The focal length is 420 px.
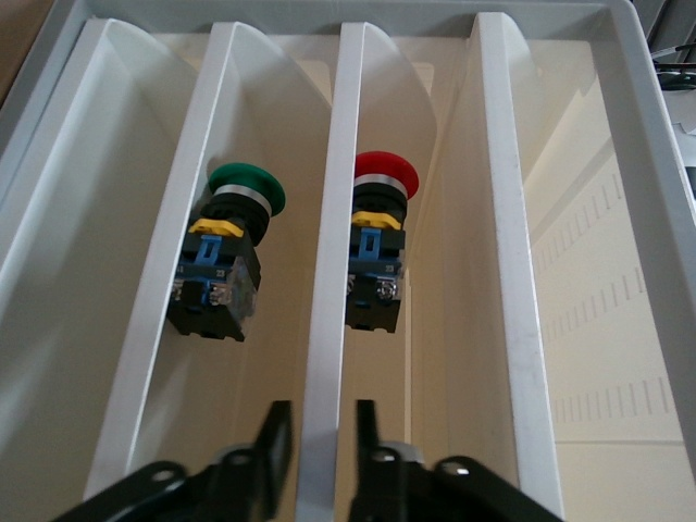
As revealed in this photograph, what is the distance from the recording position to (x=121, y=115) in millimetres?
228

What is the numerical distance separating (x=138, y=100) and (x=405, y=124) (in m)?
0.157

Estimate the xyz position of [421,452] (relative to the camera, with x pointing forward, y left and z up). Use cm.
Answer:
(33.9, -5.7, -15.1)

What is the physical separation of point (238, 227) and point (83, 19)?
5.71 inches

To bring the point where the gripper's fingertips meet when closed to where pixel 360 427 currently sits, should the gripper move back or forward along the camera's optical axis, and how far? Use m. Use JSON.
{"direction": "back", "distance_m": 0.026}

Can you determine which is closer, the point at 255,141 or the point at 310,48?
the point at 310,48

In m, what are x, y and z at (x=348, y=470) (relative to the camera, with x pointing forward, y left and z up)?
(0.248, 0.002, -0.121)

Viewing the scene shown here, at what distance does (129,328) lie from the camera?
144 millimetres

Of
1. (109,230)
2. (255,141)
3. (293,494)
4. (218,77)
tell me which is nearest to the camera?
(293,494)

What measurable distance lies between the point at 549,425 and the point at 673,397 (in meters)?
0.060

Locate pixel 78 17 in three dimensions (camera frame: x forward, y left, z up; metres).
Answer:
(0.209, 0.136, 0.124)

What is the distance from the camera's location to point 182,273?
0.532 ft

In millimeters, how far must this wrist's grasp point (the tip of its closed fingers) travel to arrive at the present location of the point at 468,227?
107

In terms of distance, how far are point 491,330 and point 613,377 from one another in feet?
0.254

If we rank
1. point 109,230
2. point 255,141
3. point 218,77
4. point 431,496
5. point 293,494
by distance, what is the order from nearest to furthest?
point 431,496
point 293,494
point 218,77
point 109,230
point 255,141

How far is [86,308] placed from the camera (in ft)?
0.674

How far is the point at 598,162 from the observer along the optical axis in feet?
0.683

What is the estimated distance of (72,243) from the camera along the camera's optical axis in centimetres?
19.7

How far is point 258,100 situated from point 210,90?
0.159ft

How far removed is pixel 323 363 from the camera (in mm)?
139

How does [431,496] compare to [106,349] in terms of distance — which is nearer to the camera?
[431,496]

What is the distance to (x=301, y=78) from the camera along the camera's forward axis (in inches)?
9.21

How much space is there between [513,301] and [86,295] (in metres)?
0.196

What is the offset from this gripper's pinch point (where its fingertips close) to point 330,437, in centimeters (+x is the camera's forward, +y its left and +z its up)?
(-3.5, -0.4, 0.9)

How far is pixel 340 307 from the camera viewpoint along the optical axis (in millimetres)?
147

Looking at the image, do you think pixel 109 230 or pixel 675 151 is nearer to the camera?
pixel 675 151

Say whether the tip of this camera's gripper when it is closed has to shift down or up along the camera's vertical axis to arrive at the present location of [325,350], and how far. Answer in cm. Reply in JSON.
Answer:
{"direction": "up", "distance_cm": 3.4}
